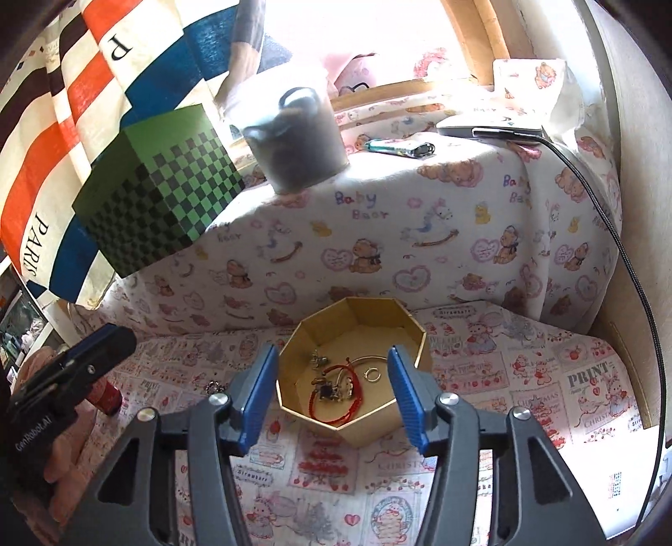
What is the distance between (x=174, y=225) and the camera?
0.197 meters

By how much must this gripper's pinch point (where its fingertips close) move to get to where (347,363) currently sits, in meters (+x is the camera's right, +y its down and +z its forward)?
(0.010, 0.036, 0.097)

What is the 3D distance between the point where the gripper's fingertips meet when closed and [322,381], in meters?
0.097

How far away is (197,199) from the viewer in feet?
0.723

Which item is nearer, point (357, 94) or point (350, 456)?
point (350, 456)

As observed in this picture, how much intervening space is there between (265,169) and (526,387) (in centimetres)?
29.0

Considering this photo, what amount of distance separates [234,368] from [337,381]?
0.445 ft

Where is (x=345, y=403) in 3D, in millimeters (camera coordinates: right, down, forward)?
(9, 98, 194)

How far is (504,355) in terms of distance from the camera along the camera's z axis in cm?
17.9

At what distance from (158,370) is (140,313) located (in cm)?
11.3

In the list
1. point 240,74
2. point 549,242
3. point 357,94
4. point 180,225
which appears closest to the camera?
point 240,74

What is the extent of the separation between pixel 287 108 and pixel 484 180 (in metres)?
0.155

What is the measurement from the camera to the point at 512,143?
138mm

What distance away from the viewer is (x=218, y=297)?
0.289m

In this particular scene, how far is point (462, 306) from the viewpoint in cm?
23.5

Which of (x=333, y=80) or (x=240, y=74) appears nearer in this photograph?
(x=240, y=74)

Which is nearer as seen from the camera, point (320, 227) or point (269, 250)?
point (320, 227)

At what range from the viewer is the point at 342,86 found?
28.0 cm

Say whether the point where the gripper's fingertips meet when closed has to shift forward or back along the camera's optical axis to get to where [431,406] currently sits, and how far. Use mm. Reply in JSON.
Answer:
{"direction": "back", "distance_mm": 57}

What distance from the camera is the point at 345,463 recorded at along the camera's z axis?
0.157 metres

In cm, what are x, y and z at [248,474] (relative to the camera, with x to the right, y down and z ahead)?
(-7.2, 16.2, 16.5)

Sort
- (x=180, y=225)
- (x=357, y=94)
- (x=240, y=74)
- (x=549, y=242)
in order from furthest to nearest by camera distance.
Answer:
(x=357, y=94), (x=180, y=225), (x=549, y=242), (x=240, y=74)

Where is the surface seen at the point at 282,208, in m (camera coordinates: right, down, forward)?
(-0.042, -0.060, 0.200)

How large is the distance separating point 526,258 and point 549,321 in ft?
0.420

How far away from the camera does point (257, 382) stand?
0.088 metres

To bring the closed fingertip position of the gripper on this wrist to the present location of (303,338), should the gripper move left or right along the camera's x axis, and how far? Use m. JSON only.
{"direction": "left", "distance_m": 0.031}

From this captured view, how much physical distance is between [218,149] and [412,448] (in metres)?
0.353
